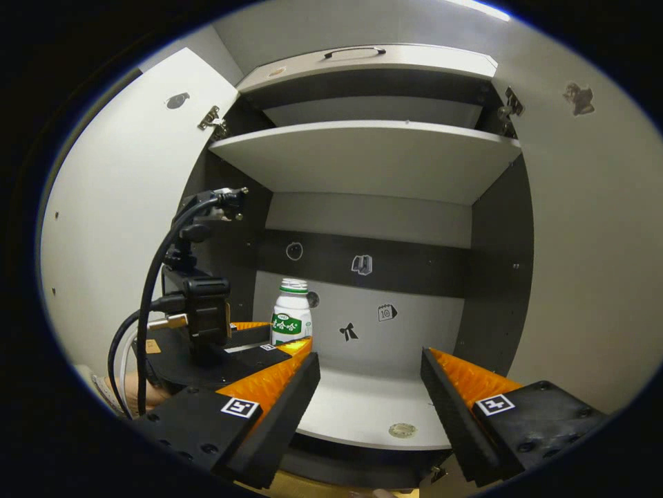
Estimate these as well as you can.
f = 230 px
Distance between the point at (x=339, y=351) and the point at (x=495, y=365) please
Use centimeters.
Roughly 32.0cm.
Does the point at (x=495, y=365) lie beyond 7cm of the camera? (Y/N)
Y.
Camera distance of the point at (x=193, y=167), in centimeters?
The depth is 29.2cm.
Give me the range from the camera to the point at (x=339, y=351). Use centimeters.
I'd say 42.5cm.
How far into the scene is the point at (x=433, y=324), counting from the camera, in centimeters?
About 37.6cm from the camera.
